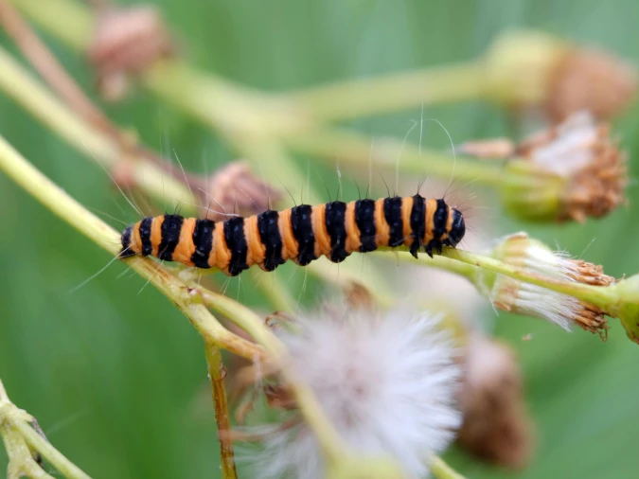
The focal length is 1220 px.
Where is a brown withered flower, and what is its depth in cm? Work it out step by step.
Position in the image: (558, 76)
Opposite edges: (488, 64), (637, 91)
Span in pixels = √((637 - 488)² + (91 - 64)²) = 151 px
Actual span ≈ 1.4 cm
Distance = focal length · actual span / span in pixels = 1220 · 1.4 / 151 = 11.3 cm
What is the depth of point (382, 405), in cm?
7.8
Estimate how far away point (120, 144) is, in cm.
9.6
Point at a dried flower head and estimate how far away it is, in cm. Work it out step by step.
Position in the image: (371, 391)
Opposite edges: (259, 459), (454, 349)
Span in pixels = √((454 - 259)² + (459 - 349)²) = 224 px
Actual span ≈ 1.4 cm
Distance = focal length · actual span / span in pixels = 1220 · 1.4 / 224 = 7.6 cm
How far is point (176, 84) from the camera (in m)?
0.117
